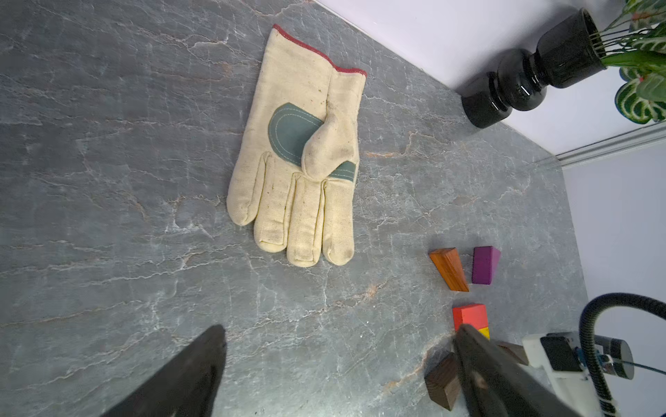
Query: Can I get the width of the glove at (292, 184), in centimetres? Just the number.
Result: 13.2
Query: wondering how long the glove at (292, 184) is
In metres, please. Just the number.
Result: 0.243
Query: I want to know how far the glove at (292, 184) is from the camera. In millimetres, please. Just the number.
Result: 247
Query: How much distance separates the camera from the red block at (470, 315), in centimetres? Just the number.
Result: 33.9
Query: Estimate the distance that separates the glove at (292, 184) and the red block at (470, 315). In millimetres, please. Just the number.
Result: 307
